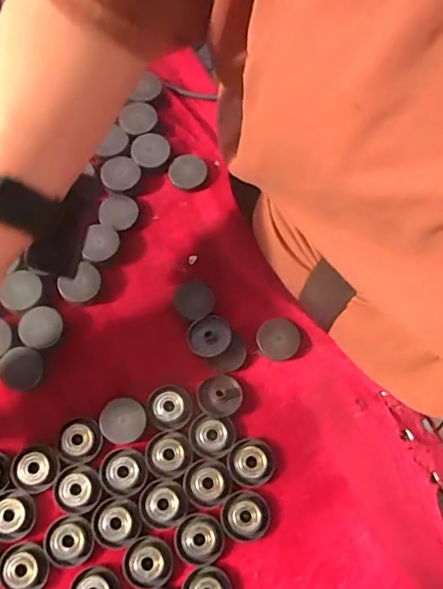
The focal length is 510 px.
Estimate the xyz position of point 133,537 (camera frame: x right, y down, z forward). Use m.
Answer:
(-0.060, 0.166, 0.335)

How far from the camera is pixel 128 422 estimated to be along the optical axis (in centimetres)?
35.9

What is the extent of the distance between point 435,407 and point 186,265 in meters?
0.215

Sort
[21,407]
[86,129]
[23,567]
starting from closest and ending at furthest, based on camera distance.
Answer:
[86,129]
[23,567]
[21,407]

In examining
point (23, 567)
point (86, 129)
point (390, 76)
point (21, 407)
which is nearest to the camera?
point (390, 76)

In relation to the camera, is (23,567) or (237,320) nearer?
(23,567)

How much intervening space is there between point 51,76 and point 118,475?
25.0cm

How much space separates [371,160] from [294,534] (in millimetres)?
258

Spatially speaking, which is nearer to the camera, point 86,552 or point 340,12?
point 340,12

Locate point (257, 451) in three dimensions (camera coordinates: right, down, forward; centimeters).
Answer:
(2.6, 11.3, 35.6)

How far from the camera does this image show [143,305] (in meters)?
0.405

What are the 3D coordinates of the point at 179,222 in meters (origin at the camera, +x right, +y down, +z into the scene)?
(-0.035, -0.059, 0.434)

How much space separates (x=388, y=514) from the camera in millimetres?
350

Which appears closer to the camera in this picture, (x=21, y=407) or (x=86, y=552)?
(x=86, y=552)

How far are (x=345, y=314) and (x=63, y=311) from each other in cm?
21.1

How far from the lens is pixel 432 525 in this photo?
13.76 inches

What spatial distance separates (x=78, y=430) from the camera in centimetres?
35.7

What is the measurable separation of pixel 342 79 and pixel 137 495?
0.933 ft

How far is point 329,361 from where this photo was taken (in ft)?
1.289

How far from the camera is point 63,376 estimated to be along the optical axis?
381mm

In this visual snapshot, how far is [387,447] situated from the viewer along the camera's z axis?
14.59 inches

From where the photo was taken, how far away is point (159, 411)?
0.367m
